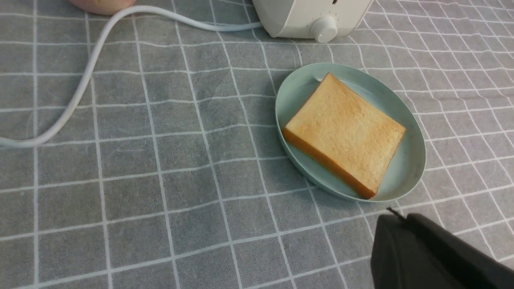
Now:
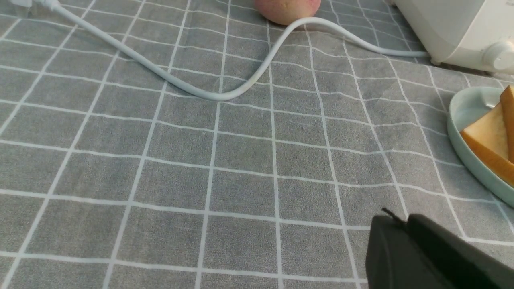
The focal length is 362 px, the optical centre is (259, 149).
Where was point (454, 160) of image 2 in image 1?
[279, 153]
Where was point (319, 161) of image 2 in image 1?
[150, 192]
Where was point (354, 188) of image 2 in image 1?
[184, 212]
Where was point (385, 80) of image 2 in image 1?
[218, 72]
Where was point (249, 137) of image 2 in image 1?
[74, 185]
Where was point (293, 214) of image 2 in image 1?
[124, 260]
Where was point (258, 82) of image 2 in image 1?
[78, 106]
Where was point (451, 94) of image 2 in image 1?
[283, 74]
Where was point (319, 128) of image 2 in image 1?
[150, 150]
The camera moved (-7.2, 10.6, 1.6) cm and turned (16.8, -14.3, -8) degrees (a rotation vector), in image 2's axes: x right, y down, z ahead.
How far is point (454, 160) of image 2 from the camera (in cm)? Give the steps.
Same point in image 1: (279, 153)
Lens distortion: small
With the camera's turn undone = (279, 153) rotated by (-16.8, 14.3, 8) degrees = (368, 276)
Disparity in y = 276 - 160 = 116 px
Pixels from centre = 276 - 149 = 127 px
Depth = (focal length * move down - pixels from centre * move ahead) / disparity = (362 * 10.6 - 127 * 1.6) / 116 = (3837.2 - 203.2) / 116 = 3634 / 116 = 31.3 cm
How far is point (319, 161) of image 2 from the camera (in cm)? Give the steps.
Same point in image 1: (150, 192)
Lens distortion: small
With the camera's turn undone = (150, 192) rotated by (-16.8, 14.3, 8) degrees = (227, 292)
Disparity in y = 292 - 161 = 131 px
Pixels from centre = 292 - 149 = 143 px
Depth = (focal length * move down - pixels from centre * move ahead) / disparity = (362 * 10.6 - 143 * 1.6) / 131 = (3837.2 - 228.8) / 131 = 3608.4 / 131 = 27.5 cm
